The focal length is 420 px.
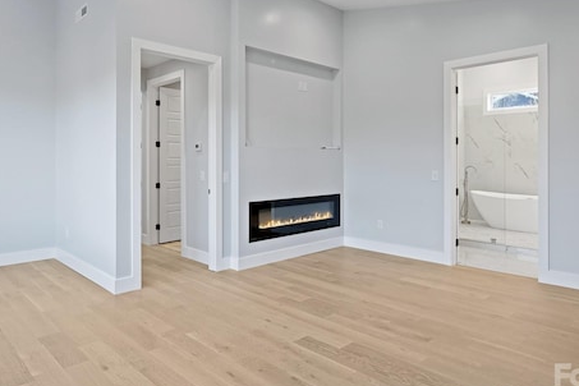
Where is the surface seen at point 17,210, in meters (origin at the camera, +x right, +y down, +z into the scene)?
(-3.19, 0.20, 4.89)

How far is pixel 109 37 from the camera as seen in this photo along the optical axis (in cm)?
392

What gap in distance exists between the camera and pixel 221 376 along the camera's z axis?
2548 millimetres

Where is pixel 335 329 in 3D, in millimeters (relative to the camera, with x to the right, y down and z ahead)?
(341, 1013, 3268)

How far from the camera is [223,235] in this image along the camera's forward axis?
4886 mm

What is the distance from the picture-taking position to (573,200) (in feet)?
14.1

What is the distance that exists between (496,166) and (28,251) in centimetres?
724

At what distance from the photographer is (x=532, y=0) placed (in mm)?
4405

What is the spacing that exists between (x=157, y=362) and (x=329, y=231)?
12.0 feet

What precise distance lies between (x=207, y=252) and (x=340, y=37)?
3507 millimetres

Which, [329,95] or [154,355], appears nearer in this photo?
[154,355]

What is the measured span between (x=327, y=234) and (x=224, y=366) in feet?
11.5

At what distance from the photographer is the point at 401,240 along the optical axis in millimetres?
5646

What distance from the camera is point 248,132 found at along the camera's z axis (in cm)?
502

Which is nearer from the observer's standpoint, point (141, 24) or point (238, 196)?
point (141, 24)

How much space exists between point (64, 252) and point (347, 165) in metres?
3.84

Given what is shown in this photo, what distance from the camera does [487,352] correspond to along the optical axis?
293 cm

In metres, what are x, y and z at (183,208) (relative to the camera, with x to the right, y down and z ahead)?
(-1.38, 0.20, 5.48)

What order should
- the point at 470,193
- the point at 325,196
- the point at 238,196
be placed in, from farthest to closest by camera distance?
the point at 470,193 → the point at 325,196 → the point at 238,196

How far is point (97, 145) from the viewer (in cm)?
416

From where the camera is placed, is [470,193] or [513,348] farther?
[470,193]

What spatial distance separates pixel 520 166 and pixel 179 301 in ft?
21.1

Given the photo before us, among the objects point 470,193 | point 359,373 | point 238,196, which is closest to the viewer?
point 359,373
